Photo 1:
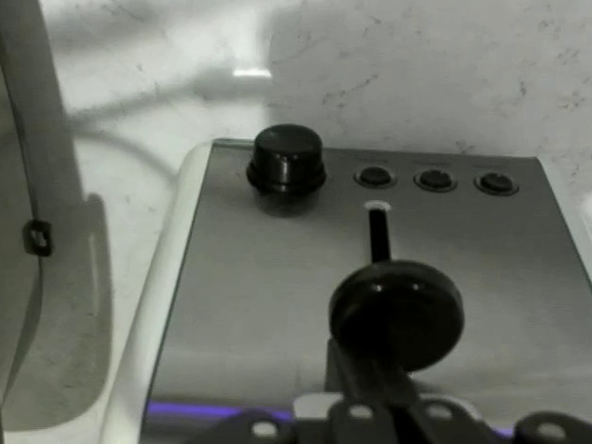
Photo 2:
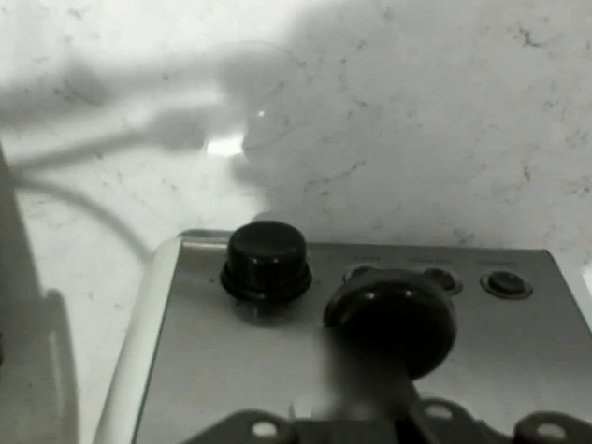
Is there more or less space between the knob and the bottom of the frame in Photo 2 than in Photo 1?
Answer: less
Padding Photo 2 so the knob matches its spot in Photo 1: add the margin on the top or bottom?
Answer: bottom
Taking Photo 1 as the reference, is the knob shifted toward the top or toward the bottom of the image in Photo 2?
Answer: toward the bottom
